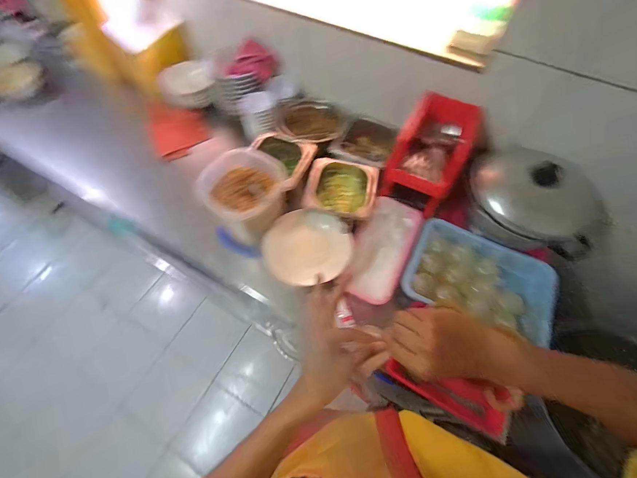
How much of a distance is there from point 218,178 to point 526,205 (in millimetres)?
691

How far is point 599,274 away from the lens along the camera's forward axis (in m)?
0.549

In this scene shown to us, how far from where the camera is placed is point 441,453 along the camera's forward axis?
35.3 centimetres

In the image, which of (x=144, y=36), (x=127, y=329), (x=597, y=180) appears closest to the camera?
(x=597, y=180)

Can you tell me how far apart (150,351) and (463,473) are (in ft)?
5.962

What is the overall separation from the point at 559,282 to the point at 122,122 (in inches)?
63.25

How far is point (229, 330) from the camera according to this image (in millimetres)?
1460

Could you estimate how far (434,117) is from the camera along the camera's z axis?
72.5 centimetres

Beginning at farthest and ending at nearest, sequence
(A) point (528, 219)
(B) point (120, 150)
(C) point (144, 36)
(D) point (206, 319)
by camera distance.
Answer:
(D) point (206, 319) → (B) point (120, 150) → (C) point (144, 36) → (A) point (528, 219)

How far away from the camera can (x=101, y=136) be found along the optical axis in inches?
48.81

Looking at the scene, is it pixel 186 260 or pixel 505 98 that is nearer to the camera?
pixel 505 98

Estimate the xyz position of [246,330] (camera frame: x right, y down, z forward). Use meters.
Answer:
(-0.363, 0.462, 1.430)

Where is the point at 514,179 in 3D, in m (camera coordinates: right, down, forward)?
(0.438, -0.133, 0.633)

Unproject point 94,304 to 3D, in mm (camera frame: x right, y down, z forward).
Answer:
(-1591, 467, 2014)

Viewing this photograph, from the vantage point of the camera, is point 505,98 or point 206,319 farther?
point 206,319

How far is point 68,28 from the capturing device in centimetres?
99.6

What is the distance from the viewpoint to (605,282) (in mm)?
549

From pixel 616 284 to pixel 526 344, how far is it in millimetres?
208

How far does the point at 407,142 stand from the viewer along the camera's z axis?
662 millimetres

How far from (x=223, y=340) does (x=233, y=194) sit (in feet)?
3.554

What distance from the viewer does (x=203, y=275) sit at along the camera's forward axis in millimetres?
1455

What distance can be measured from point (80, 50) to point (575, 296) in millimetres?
1698
